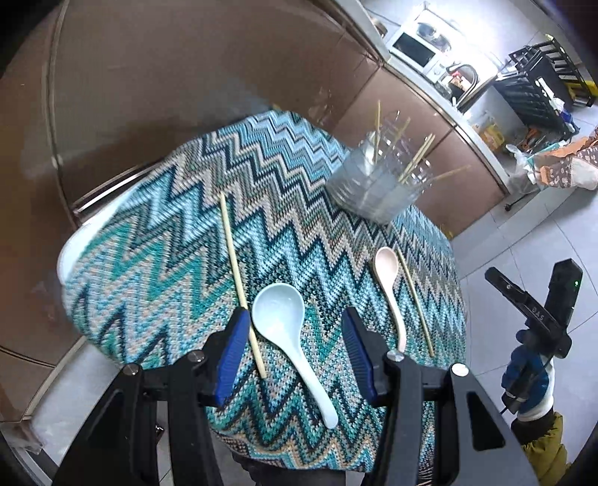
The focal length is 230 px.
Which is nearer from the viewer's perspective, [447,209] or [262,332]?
[262,332]

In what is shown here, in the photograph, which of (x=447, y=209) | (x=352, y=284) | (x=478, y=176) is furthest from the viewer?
(x=447, y=209)

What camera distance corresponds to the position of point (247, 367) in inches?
6.75

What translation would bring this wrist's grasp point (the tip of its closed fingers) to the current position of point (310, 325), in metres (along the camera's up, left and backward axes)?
(-0.039, -0.015, -0.091)

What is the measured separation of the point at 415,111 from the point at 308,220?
982 millimetres

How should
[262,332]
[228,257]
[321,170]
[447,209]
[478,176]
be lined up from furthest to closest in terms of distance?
[447,209], [478,176], [321,170], [228,257], [262,332]

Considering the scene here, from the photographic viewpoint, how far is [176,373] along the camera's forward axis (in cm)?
6.3

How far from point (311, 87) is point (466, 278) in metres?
1.148

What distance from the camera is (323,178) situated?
0.388 metres

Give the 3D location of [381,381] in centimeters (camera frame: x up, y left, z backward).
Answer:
(-4.5, -3.0, -6.6)

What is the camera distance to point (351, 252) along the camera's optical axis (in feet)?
1.026

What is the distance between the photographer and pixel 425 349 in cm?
28.4

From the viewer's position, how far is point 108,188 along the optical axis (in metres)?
0.222

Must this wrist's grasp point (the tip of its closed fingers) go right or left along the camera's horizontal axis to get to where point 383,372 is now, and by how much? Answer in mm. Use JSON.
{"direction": "right", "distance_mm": 32}

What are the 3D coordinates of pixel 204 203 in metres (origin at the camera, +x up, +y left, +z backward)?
(0.053, 0.101, -0.235)

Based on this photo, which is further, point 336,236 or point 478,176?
point 478,176

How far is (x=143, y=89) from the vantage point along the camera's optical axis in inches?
6.36

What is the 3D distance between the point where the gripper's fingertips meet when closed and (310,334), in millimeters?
99

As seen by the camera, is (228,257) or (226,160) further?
(226,160)

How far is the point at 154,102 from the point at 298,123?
1.127 ft

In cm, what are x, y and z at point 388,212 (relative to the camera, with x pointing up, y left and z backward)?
(6.7, -15.7, -36.3)

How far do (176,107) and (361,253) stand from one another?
0.334 m

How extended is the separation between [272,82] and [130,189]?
1.097 feet

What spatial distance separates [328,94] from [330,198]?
0.525m

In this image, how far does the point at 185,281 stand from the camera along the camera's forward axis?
183 mm

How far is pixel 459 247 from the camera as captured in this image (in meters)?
1.001

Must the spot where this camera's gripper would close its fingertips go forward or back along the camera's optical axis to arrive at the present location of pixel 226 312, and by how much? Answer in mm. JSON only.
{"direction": "forward", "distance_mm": 58}
